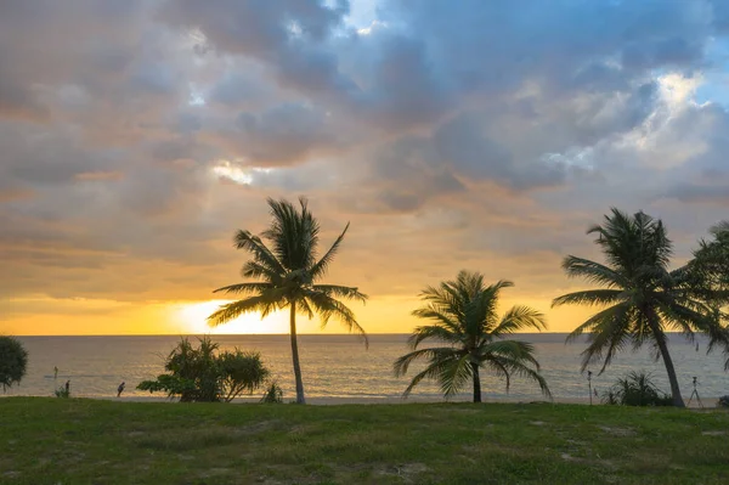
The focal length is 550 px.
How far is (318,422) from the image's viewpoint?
1653 centimetres

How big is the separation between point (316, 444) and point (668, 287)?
20272 mm

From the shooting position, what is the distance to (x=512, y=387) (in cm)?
6278

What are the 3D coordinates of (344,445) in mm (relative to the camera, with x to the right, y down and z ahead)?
(-486, 4922, 13336)

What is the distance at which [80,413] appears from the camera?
58.3ft

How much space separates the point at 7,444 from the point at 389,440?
9756 millimetres

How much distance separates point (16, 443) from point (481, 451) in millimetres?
11793

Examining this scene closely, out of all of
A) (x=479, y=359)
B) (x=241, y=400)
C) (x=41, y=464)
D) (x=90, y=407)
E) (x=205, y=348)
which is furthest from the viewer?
(x=241, y=400)

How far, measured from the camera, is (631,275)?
89.1 ft

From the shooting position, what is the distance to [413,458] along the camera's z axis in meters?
12.4

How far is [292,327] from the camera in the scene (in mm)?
27422

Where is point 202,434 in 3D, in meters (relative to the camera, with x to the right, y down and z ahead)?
(-4.41, 5.22, 14.96)

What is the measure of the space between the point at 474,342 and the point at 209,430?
41.6 ft

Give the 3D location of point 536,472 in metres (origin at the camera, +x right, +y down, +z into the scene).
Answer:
(3.54, 4.72, 11.30)

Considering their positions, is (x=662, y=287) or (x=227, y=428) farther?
(x=662, y=287)

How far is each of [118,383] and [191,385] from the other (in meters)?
57.6

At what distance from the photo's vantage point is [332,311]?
2722cm

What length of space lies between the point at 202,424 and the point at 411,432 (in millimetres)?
6424

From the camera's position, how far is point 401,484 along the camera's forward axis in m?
10.6

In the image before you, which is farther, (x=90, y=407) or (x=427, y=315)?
(x=427, y=315)

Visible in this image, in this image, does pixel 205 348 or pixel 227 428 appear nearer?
pixel 227 428

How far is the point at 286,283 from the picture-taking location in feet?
87.4

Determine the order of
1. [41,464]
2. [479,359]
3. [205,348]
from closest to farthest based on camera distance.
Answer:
[41,464], [479,359], [205,348]
